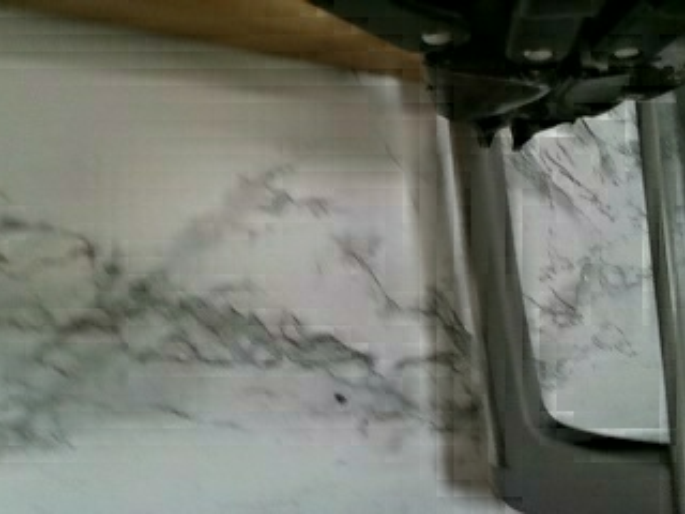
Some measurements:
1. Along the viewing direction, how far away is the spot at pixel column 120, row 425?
Approximately 176 millimetres.
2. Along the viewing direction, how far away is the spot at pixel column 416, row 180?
Approximately 239 millimetres.
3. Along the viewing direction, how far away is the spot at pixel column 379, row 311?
Approximately 225 millimetres.
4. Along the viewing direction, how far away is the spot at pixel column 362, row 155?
Approximately 226 millimetres.
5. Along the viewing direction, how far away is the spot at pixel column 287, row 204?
Approximately 208 millimetres.
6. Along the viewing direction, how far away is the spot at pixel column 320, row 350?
Approximately 211 millimetres.
